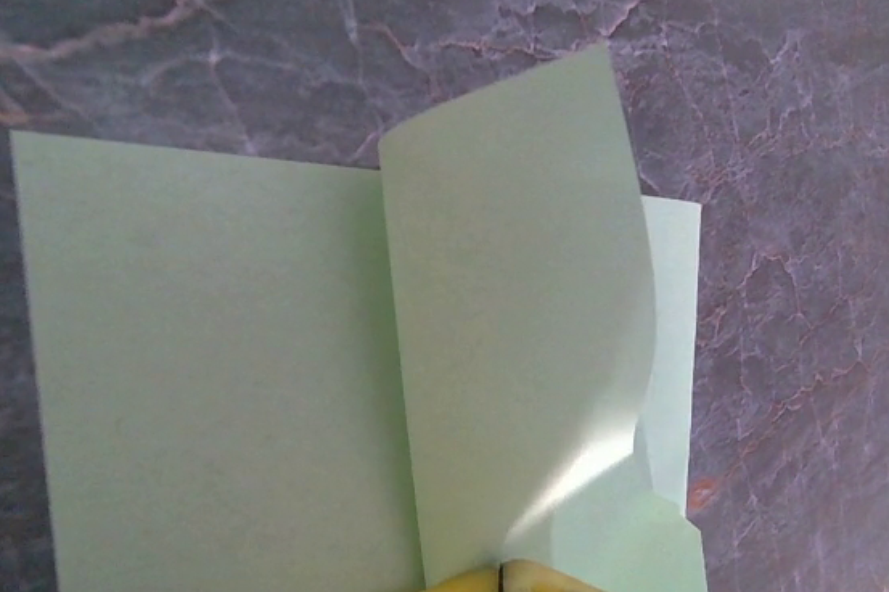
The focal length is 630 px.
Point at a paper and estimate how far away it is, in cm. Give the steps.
Position in the image: (213, 300)
Edge pixels: (45, 444), (400, 407)
Span in pixels = √((400 − 45)² + (444 − 407)²) = 357 px
True span ≈ 3.7 cm
Distance = focal length × true span / span in pixels = 630 × 3.7 / 357 = 6.5 cm
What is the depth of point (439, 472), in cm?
8.1
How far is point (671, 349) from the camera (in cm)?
11.7
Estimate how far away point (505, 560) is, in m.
0.087
